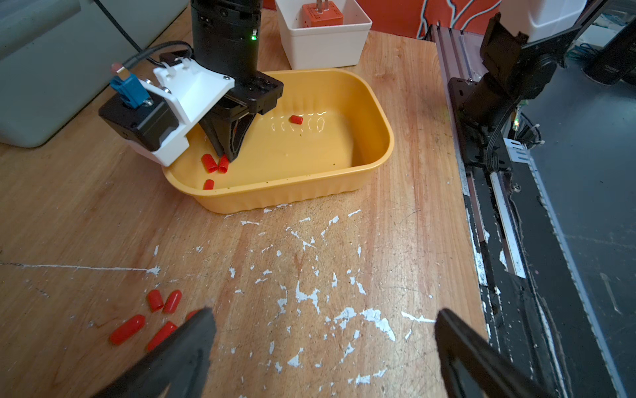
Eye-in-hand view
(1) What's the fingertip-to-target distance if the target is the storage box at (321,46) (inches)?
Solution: approximately 15.8 inches
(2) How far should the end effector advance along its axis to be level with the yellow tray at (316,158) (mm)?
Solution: approximately 236 millimeters
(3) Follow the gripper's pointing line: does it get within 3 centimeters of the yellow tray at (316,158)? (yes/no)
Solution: yes
